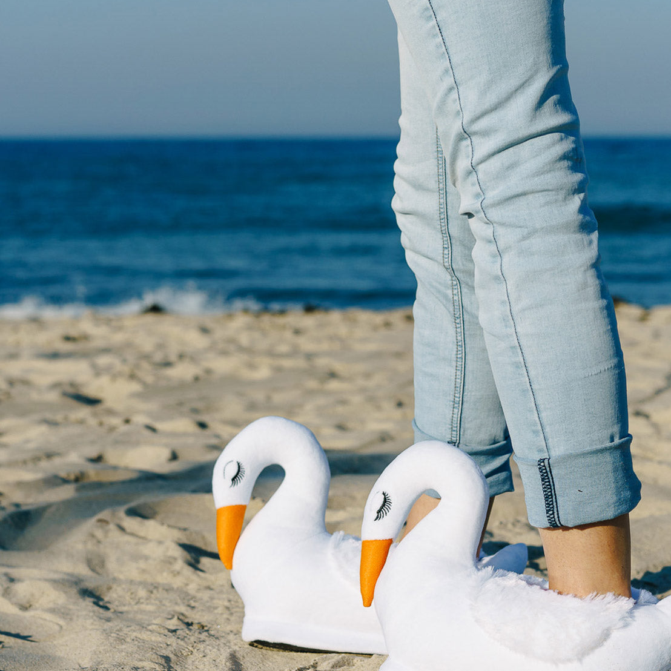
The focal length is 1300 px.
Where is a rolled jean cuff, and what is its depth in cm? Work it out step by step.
Location: (580, 485)
Edges: (524, 497), (635, 475)
Span in pixels = √((635 - 524)² + (497 - 475)²) = 113 px
True span ≈ 10.7 cm
Depth = focal length · true span / span in pixels = 1300 · 10.7 / 113 = 123.1 cm
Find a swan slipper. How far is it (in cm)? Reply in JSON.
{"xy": [502, 614], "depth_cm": 123.6}
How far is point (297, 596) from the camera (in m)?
1.42
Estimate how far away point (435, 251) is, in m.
1.42
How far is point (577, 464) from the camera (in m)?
1.22
